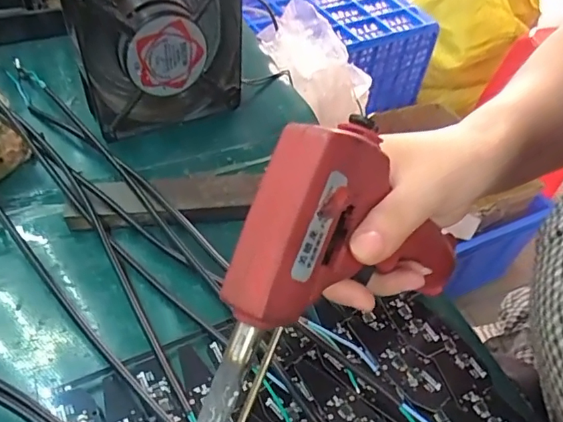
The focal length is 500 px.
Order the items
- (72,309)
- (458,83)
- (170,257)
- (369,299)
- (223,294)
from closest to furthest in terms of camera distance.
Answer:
(223,294) → (369,299) → (72,309) → (170,257) → (458,83)

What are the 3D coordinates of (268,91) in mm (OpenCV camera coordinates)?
(-13, -107, 473)

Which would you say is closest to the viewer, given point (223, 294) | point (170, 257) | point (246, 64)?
point (223, 294)

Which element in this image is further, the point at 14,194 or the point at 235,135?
the point at 235,135

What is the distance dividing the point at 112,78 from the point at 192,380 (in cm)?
25.1

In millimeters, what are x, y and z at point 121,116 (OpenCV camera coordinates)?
(-125, -72, 397)

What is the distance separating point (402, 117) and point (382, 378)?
3.436ft

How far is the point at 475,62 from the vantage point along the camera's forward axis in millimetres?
1478

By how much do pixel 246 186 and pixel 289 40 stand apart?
457mm

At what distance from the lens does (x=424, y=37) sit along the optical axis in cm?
131.0

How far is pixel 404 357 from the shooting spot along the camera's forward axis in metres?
0.281

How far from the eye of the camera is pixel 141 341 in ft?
0.927

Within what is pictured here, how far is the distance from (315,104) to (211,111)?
0.310m

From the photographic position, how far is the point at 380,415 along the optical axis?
0.258 m

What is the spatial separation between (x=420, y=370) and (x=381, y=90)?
3.737 ft

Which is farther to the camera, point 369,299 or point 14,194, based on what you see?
point 14,194

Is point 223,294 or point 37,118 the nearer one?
point 223,294

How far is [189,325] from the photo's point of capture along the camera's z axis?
29.5cm

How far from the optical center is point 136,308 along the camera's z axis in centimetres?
30.1

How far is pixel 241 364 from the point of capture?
20.0 centimetres

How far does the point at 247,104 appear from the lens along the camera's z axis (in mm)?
458

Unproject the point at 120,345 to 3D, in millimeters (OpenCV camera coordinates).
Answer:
(-94, 79, 281)

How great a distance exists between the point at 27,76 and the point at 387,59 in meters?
1.001
